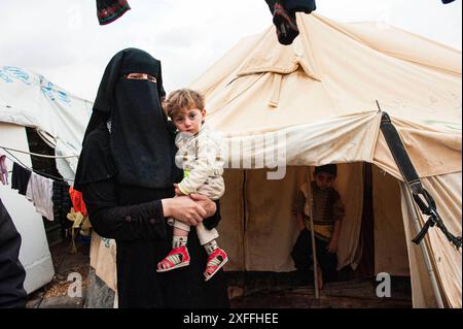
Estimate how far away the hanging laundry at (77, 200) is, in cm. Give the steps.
Endpoints: (72, 186), (79, 213)
Real span ≈ 31.5 cm
Apparent span = sqrt((79 - 72)^2 + (213 - 186)^2) = 28 px
Focal length ≈ 350 px
Depth = focal length * real span / apparent span = 350 * 31.5 / 28 = 393.8 cm
